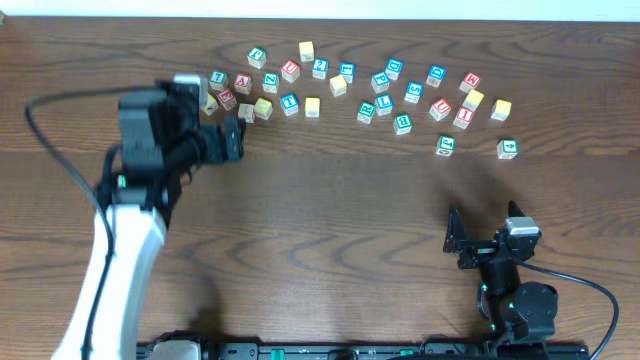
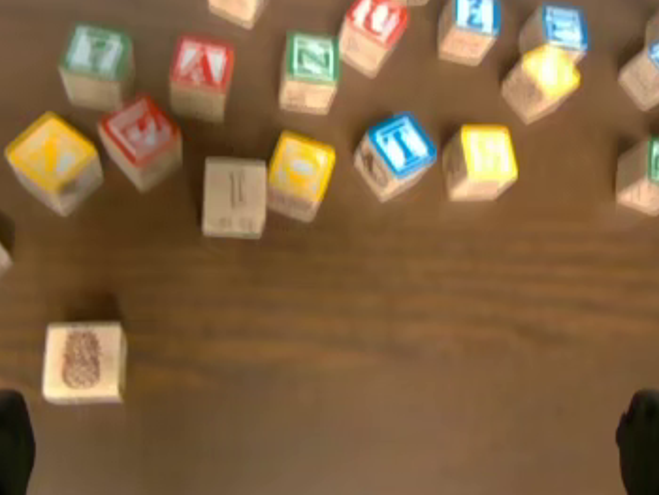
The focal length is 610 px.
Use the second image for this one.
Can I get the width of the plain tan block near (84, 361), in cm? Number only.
3.2

